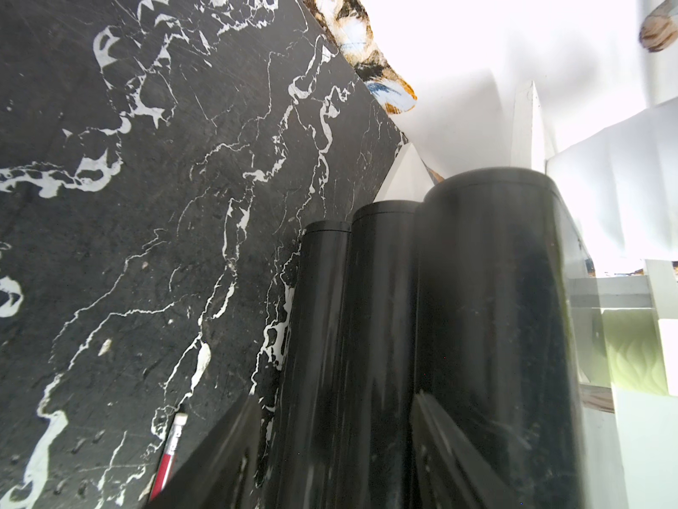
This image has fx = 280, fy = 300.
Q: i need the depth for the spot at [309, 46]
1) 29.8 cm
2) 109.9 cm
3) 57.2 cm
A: 1) 29.8 cm
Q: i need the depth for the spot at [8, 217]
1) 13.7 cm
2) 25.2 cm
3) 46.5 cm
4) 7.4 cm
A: 1) 13.7 cm
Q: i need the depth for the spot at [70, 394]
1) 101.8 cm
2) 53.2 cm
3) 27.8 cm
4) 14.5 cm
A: 4) 14.5 cm
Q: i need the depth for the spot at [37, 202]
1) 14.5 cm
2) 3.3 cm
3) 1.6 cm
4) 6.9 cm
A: 1) 14.5 cm
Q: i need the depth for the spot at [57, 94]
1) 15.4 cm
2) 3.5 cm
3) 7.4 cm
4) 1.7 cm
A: 1) 15.4 cm
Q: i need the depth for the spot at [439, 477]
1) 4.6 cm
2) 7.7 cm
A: 2) 7.7 cm
